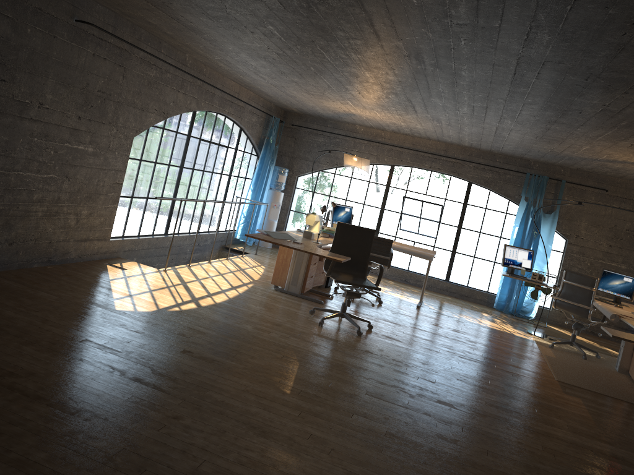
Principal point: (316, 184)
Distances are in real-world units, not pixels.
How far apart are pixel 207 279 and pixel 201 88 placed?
254 centimetres

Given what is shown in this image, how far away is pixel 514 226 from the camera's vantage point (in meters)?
8.88

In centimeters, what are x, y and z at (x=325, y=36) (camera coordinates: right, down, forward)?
(7, -118, 436)

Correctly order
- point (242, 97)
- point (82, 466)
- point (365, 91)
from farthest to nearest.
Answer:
point (242, 97) → point (365, 91) → point (82, 466)

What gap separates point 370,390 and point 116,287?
255 cm

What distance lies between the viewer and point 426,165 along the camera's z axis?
945 centimetres

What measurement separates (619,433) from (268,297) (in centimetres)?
348

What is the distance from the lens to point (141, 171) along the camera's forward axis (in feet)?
108

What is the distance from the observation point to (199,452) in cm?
259

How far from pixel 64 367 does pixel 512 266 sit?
238 inches

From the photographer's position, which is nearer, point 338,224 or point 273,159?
point 338,224

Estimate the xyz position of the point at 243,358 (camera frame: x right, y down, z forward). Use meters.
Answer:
(-0.54, 1.26, 3.96)

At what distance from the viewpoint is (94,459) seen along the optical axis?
7.67 ft

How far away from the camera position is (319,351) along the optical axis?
14.9 ft

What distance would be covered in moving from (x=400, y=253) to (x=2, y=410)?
19.5 meters

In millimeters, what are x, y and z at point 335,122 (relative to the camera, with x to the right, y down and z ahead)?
(343, -1121, 9923)

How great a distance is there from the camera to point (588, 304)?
672 centimetres

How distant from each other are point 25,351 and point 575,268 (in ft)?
26.4

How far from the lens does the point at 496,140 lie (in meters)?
7.68

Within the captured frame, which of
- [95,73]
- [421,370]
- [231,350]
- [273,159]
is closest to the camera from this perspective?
[231,350]

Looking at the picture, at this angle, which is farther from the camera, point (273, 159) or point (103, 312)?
point (273, 159)

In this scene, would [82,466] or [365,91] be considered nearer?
[82,466]

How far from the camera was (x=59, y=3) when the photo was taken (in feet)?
15.2
